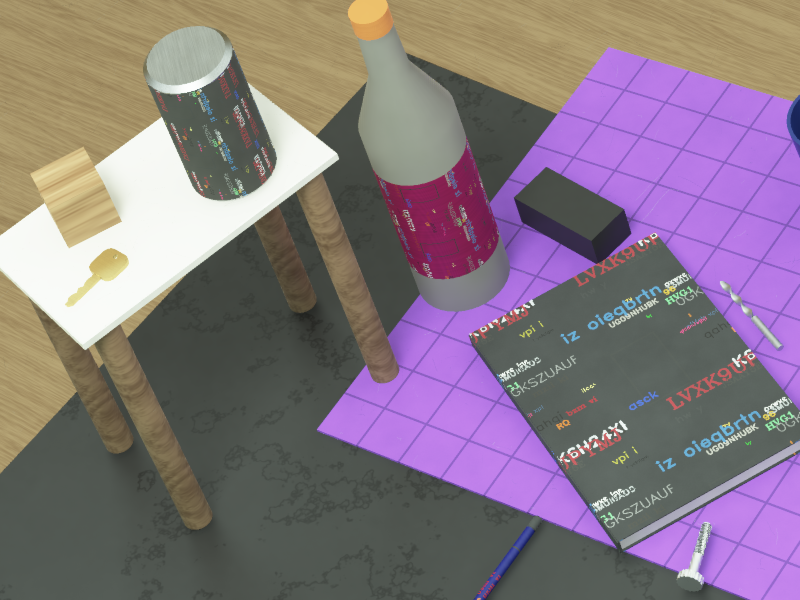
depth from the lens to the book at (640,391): 2.44 m
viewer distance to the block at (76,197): 2.33 m
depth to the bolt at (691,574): 2.31 m
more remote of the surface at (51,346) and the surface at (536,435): The surface at (51,346)
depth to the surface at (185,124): 2.28 m
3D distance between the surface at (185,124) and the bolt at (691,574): 0.48 m
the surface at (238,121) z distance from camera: 2.29 m
